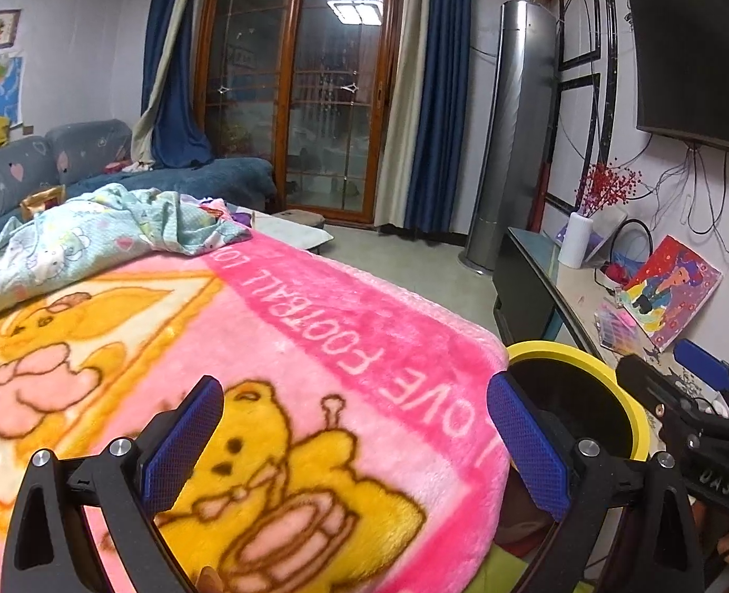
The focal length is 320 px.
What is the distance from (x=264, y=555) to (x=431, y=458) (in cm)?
14.1

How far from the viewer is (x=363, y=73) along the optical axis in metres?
2.050

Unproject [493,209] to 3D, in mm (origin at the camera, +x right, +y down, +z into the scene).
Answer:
(772, -514, 1781)

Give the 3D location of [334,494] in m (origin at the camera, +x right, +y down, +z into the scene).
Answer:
(-0.019, 0.134, 0.190)

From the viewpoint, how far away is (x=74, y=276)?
0.354 meters

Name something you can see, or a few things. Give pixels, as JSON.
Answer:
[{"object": "glass door", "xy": [335, 109]}]

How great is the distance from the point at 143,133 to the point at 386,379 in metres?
2.613

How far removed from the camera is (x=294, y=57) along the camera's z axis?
2006 mm

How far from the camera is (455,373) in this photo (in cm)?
31.2

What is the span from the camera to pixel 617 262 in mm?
962

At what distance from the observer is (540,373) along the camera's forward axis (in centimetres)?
45.4

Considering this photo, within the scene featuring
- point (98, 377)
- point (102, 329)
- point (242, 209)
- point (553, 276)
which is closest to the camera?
point (98, 377)

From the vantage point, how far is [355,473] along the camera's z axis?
0.679 ft

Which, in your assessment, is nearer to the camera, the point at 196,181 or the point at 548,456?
the point at 548,456

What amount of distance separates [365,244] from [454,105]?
1.124 metres

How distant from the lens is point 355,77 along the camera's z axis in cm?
207.9

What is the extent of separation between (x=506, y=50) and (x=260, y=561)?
2.200m

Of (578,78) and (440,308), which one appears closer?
(440,308)
